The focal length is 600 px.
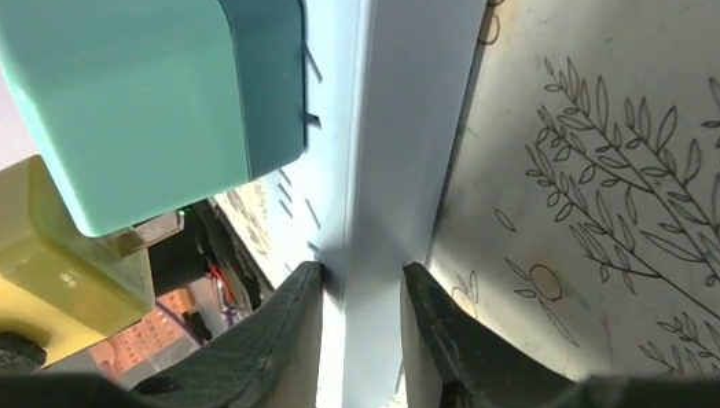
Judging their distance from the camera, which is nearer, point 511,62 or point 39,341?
point 511,62

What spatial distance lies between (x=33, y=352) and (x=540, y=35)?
0.122 metres

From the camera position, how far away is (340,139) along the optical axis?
107 mm

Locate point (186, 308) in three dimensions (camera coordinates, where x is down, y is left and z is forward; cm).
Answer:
(15.5, 25.7, 88.3)

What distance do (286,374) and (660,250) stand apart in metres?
0.058

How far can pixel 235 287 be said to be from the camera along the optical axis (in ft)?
1.388

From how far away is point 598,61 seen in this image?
0.086 metres

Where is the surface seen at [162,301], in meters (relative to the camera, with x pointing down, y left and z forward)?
(0.154, 0.311, 0.942)

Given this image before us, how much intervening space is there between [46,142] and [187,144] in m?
0.022

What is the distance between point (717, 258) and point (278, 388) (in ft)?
0.203

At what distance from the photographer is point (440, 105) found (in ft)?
0.362

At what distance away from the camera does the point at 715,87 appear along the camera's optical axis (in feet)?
0.236

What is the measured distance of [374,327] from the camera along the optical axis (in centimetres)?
16.0

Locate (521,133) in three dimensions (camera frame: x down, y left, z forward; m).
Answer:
(-0.013, -0.029, 0.107)

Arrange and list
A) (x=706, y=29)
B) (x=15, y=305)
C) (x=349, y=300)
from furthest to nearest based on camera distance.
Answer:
(x=349, y=300) > (x=15, y=305) > (x=706, y=29)

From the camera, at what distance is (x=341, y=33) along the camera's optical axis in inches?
3.60

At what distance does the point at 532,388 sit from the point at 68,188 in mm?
78

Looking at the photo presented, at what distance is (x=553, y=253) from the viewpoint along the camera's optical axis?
0.112m

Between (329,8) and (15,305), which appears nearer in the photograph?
(329,8)

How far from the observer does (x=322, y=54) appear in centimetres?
9.9

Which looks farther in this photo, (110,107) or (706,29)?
(110,107)

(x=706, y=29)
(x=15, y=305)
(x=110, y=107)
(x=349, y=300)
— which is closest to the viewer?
(x=706, y=29)

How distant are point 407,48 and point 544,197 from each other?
3.8 cm
